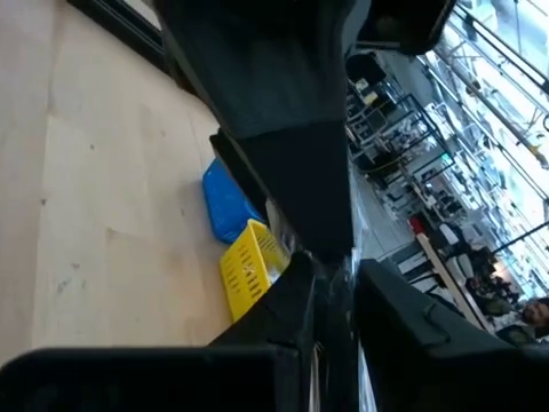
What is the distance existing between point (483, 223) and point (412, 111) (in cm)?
171.3

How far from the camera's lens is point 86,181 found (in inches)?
11.53

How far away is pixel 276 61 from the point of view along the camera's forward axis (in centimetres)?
9.0

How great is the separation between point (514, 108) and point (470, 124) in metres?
0.489

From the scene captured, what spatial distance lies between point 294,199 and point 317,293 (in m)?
0.023

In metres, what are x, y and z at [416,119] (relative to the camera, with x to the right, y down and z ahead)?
(1.865, -1.129, 4.736)

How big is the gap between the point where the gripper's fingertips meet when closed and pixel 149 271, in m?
0.219

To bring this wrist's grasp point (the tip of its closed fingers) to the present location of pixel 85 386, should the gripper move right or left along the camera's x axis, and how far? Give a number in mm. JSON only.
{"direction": "left", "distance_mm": 35}

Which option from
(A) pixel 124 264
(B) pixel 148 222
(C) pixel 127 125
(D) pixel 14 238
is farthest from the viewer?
(C) pixel 127 125

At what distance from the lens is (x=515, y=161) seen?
12.986 ft

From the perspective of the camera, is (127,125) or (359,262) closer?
(359,262)

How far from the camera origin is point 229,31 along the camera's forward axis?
0.090 m

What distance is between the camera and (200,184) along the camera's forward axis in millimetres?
430

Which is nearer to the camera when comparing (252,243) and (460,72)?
(252,243)

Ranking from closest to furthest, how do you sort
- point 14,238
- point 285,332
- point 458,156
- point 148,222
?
point 285,332 → point 14,238 → point 148,222 → point 458,156

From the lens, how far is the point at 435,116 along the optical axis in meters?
4.626

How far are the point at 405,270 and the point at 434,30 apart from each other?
269.0 centimetres

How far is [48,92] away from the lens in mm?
315

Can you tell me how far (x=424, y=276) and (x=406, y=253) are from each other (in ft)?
0.674

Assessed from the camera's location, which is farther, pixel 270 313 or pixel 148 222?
pixel 148 222

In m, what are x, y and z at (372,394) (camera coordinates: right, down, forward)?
(0.023, 0.044, 0.084)

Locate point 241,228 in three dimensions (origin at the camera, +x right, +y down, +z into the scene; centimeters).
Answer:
(-3.3, 2.3, 38.0)

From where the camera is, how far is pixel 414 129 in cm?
472.8

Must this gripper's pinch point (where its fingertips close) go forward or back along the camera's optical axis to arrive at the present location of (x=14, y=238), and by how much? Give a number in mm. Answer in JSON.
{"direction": "forward", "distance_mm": 114}

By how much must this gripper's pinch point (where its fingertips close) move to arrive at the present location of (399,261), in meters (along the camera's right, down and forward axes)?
(0.902, 0.388, 2.549)

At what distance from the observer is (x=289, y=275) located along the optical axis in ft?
0.299

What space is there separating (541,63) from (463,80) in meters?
0.909
